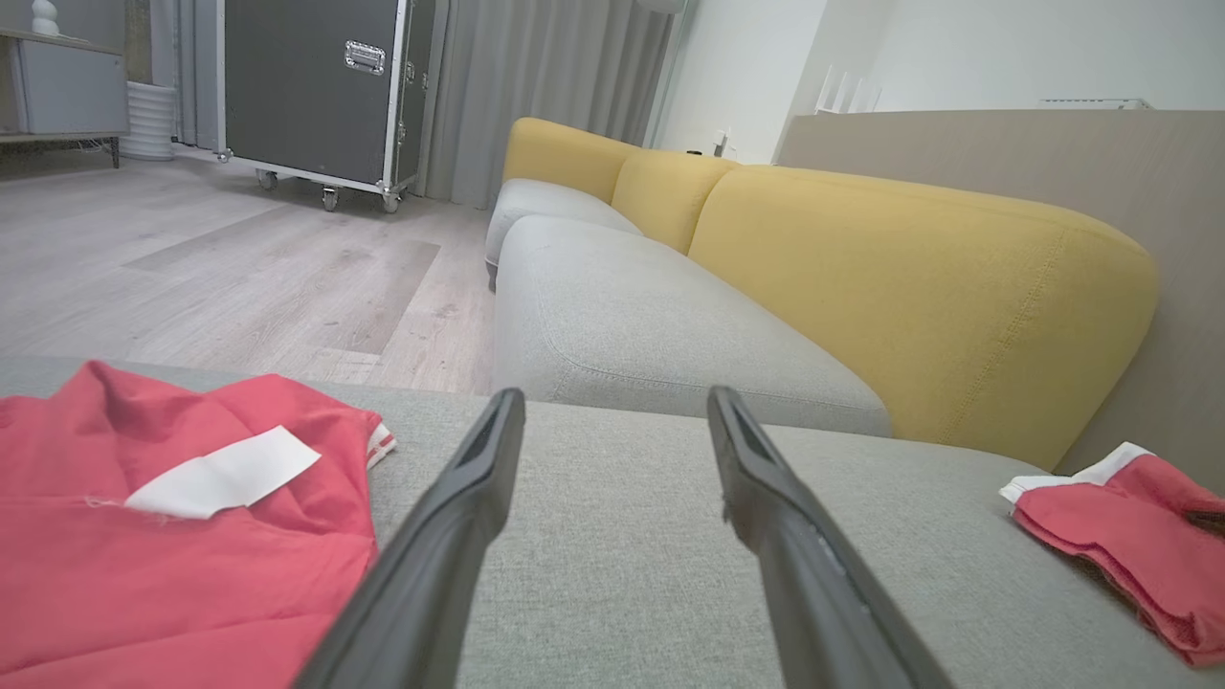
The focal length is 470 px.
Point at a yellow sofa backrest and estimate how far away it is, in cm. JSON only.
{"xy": [976, 295], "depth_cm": 66.4}
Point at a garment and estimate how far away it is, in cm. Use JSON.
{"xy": [155, 599], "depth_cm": 13.0}
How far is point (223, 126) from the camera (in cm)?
190.2
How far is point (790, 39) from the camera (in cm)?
174.3
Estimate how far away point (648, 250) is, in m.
1.243
